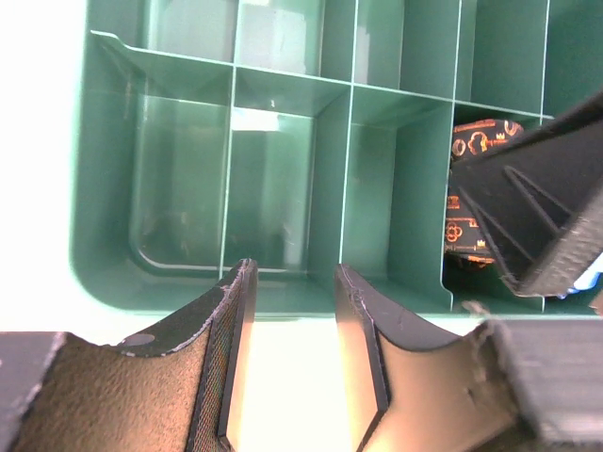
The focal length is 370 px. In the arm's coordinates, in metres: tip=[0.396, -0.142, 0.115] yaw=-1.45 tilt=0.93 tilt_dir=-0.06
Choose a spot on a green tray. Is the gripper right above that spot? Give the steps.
Green tray: at (275, 132)
Where the gripper would land: (260, 260)
Error right in the picture ≈ 0.009 m
Error up in the picture ≈ 0.085 m
Picture right, in the arm's axes = (cos(yaw), sin(yaw)) = (cos(-1.45), sin(-1.45)) = (0.121, -0.993)
Picture up, in the arm's axes = (-sin(yaw), cos(yaw)) = (0.993, 0.121)
Move = error right × picture right + error up × picture up = 0.009 × (0.121, -0.993) + 0.085 × (0.993, 0.121) = (0.085, 0.001) m
New position = tip + move = (0.396, -0.142) + (0.085, 0.001) = (0.481, -0.141) m
Length of the move = √(0.085² + 0.001²) = 0.085 m
Lined up (within 0.02 m)? 0.085 ≥ 0.02, so no
